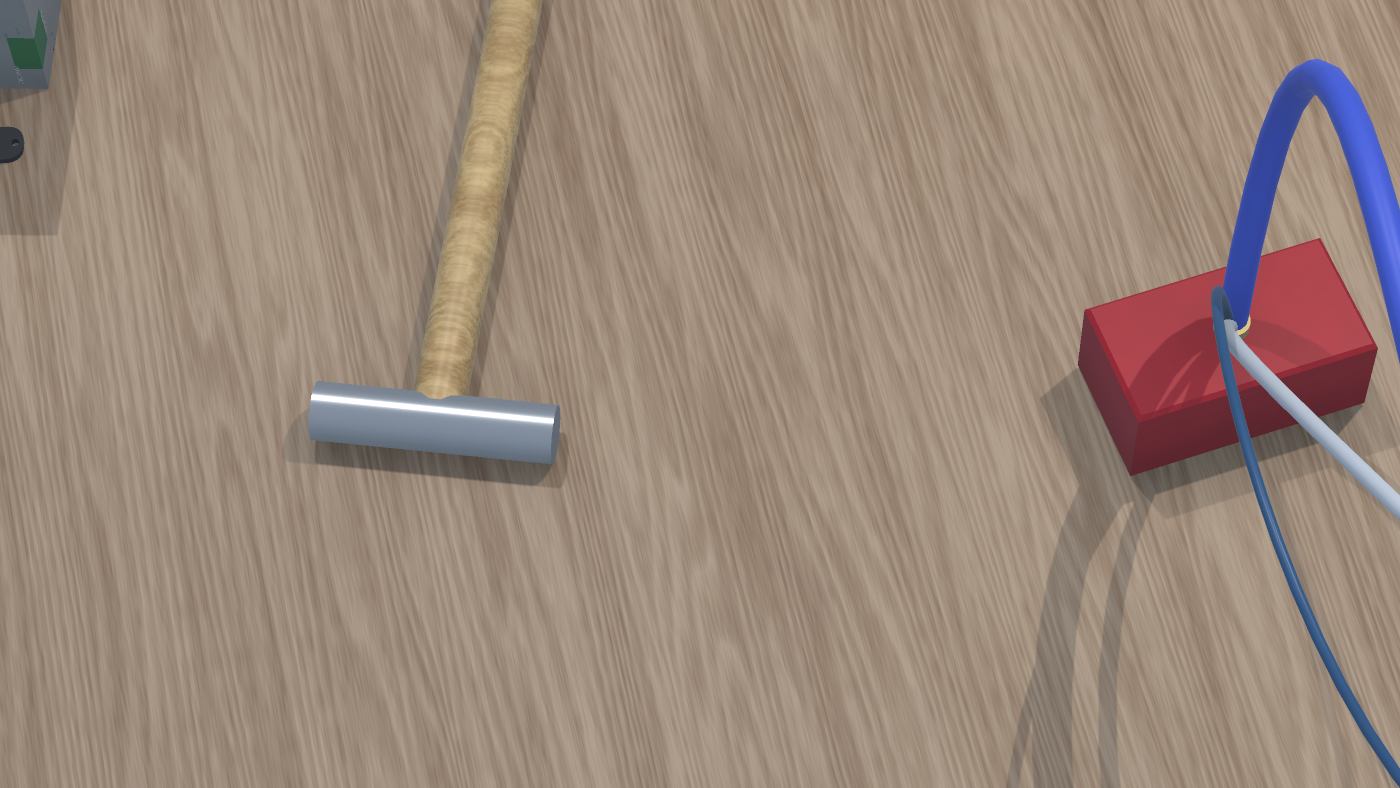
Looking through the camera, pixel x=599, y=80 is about 5.9 feet away.
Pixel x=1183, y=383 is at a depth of 5.3 feet.
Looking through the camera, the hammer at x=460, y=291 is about 5.5 feet away.
